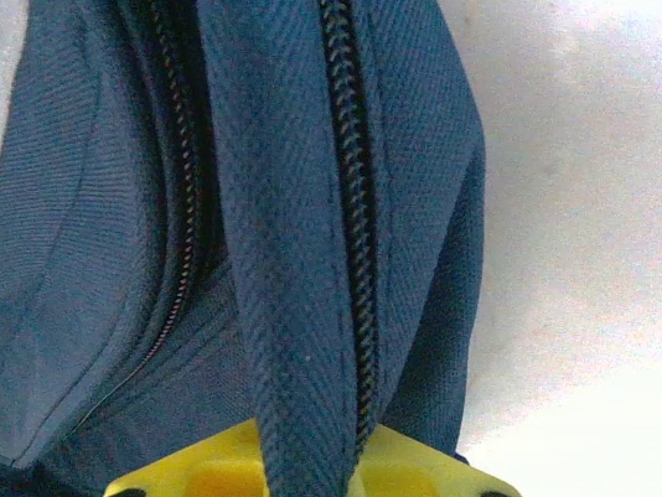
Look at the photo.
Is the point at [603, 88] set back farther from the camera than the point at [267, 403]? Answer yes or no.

Yes.

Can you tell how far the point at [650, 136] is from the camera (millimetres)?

109 mm or so.

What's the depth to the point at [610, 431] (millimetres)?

Looks like 131 mm.

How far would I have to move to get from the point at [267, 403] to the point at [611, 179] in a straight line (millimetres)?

About 97 mm.

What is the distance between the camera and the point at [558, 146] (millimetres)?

Its depth is about 118 mm.

